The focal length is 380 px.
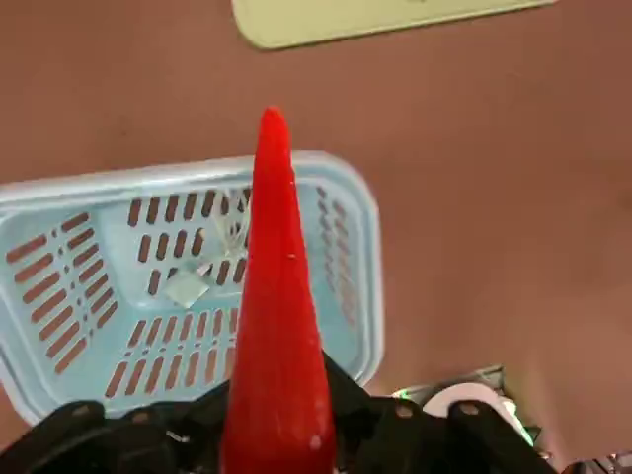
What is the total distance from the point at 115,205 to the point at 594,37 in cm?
59.7

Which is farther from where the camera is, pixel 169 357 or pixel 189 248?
pixel 189 248

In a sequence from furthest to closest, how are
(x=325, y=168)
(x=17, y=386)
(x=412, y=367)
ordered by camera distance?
(x=412, y=367) > (x=17, y=386) > (x=325, y=168)

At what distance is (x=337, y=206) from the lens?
1.157 ft

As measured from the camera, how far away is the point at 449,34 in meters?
0.426

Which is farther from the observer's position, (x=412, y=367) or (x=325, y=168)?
(x=412, y=367)

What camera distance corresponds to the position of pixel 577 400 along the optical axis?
66.4 cm

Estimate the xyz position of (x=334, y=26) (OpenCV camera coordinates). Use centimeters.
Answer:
(1.6, -23.1, 40.8)

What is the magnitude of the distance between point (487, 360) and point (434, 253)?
8.77 inches

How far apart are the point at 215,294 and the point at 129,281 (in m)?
0.107

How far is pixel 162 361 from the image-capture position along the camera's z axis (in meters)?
0.417

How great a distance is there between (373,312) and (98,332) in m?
0.309

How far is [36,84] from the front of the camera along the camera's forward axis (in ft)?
1.286

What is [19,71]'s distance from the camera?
0.386 m

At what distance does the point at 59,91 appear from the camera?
0.397 m

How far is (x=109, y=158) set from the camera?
0.425 metres

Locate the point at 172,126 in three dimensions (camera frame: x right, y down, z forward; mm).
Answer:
(-163, -127, 422)

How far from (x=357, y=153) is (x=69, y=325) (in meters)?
0.360

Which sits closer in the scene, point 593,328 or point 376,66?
point 376,66

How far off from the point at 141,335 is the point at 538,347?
1.926 feet

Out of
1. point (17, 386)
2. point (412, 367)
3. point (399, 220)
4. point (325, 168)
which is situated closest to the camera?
point (325, 168)

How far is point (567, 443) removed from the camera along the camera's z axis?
701 millimetres

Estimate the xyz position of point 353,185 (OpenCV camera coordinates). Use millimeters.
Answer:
(26, -42, 290)
